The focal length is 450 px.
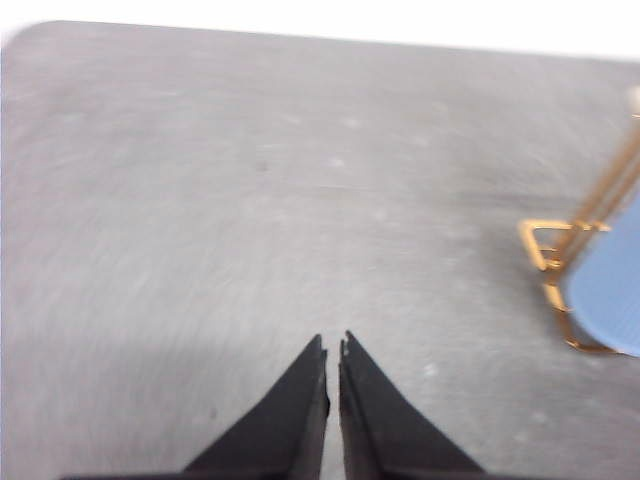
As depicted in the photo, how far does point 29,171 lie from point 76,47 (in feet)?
0.807

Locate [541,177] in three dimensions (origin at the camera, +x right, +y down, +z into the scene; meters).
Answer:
(0.220, -0.065, 0.482)

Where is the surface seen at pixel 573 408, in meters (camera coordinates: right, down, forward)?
(0.167, 0.117, 0.317)

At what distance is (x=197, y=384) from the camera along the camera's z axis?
30.8 cm

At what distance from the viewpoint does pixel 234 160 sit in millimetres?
463

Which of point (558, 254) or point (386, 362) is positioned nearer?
point (386, 362)

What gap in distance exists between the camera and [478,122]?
0.541 metres

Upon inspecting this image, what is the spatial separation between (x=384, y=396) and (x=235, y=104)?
493mm

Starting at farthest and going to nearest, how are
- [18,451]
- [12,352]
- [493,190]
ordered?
[493,190], [12,352], [18,451]

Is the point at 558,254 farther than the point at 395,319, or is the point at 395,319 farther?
the point at 558,254

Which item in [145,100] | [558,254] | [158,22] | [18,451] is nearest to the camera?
[18,451]

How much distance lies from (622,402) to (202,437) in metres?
0.289

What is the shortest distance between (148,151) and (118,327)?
0.669 ft

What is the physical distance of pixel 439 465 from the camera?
2.76 inches

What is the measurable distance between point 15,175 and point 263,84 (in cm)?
28.4

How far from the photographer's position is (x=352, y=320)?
350mm

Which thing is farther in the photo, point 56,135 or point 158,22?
point 158,22

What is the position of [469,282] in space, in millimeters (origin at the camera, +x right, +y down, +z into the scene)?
(115, 36, 383)

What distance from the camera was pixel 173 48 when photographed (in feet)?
1.981

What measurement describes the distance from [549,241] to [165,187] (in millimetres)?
362

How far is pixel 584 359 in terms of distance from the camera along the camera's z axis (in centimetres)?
34.3

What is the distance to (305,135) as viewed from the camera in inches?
19.69

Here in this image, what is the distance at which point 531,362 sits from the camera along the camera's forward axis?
1.110 feet
